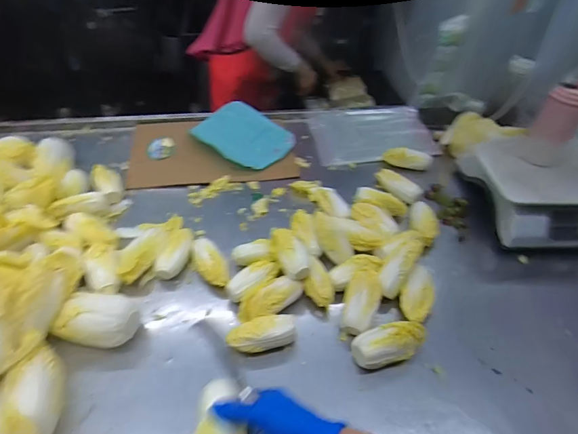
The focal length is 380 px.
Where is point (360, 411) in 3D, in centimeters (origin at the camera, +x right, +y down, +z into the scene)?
(10.6, 29.0, 56.6)

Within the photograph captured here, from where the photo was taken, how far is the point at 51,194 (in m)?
0.779

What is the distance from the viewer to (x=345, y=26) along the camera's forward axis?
1730 mm

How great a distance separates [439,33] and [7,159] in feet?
3.843

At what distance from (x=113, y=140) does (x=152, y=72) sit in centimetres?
161.1

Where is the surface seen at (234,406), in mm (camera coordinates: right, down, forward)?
(-60, 211, 420)

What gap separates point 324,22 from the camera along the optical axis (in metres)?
1.742

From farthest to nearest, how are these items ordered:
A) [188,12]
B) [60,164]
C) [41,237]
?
[188,12] → [60,164] → [41,237]

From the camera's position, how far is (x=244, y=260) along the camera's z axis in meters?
0.717

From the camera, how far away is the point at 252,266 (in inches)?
27.62

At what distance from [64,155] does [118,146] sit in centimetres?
14.8

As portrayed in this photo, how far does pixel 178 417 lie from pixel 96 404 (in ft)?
0.394

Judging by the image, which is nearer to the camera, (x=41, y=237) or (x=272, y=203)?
(x=41, y=237)

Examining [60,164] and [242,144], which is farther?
[242,144]

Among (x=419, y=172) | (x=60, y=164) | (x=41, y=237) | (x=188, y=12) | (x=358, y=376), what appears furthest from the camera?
(x=188, y=12)

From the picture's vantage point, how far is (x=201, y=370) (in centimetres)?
58.8

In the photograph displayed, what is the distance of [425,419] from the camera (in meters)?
0.560

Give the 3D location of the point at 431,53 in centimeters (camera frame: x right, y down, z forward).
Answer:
(42.3, -48.4, 112.6)

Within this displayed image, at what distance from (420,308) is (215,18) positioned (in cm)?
107.2

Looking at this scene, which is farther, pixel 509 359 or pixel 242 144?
pixel 242 144

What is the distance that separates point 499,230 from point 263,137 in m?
0.627

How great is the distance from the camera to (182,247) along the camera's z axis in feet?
2.355

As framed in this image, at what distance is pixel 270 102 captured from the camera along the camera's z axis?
1411mm
